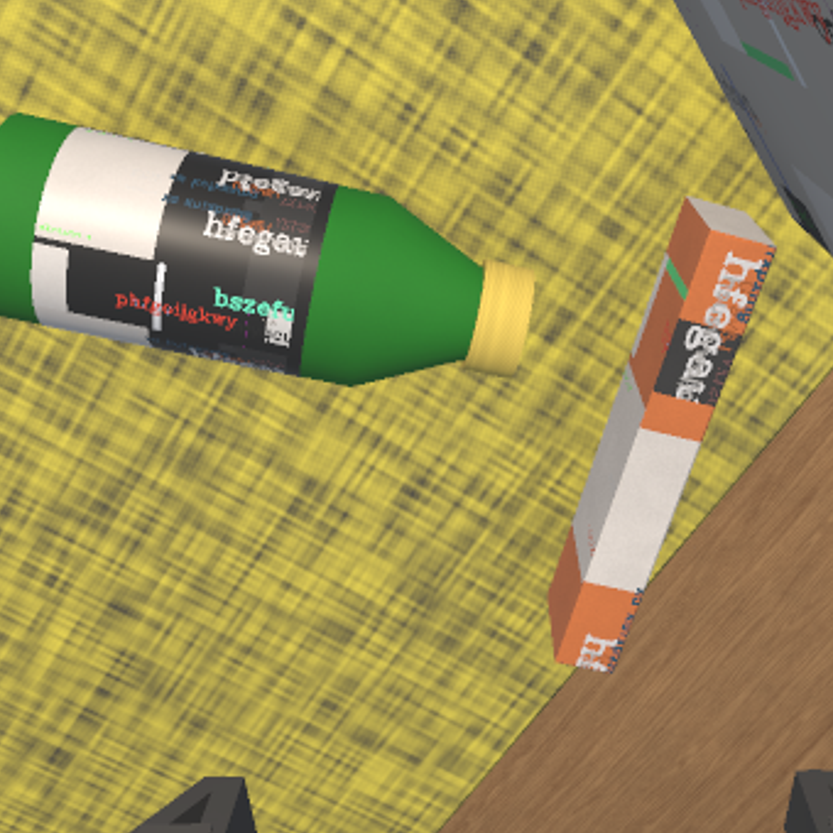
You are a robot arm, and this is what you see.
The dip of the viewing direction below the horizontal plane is 64°.
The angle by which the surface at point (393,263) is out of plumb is 44°.
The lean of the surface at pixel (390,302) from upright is 60°.
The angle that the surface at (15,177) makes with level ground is 40°.
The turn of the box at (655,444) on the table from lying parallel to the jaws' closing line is 74°.
